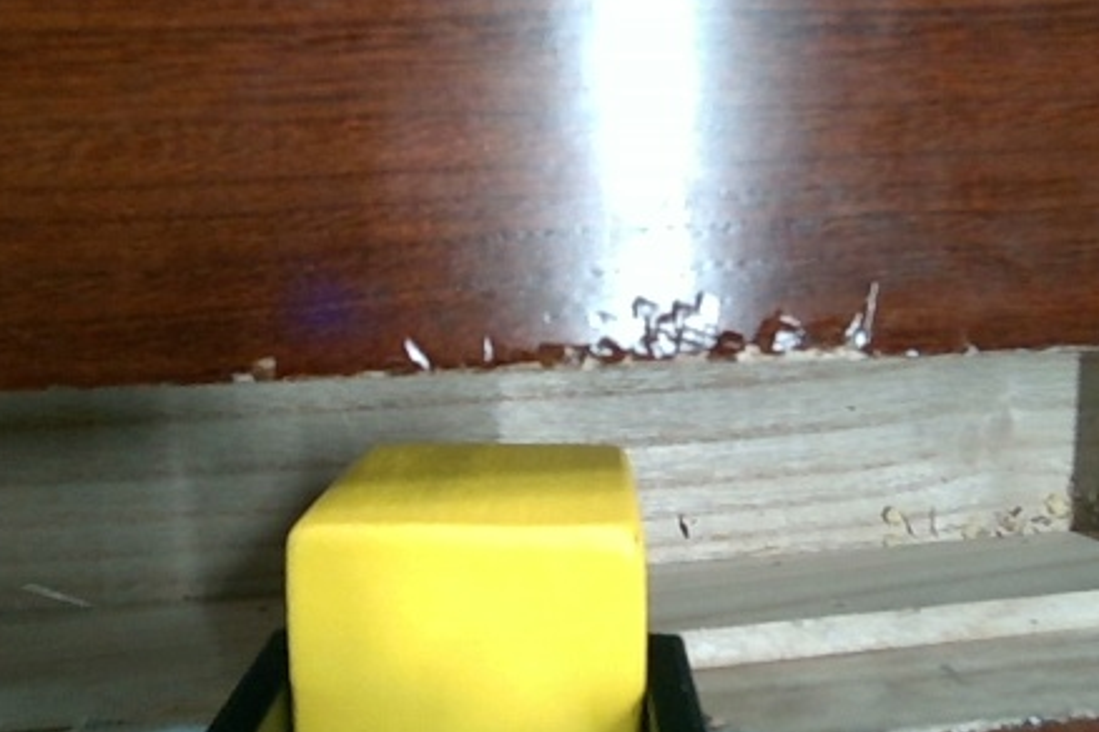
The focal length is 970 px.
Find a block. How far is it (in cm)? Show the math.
Position in the image: (467, 645)
Edges: (289, 650), (646, 650)
Span in the image = 646 − 289 = 357 px
Physical span ≈ 4.9 cm
Distance from the camera = focal length × physical span / span in the image = 970 × 4.9 / 357 = 13.3 cm
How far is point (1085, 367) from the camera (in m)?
0.256
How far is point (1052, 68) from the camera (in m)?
0.153
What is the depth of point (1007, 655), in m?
0.208
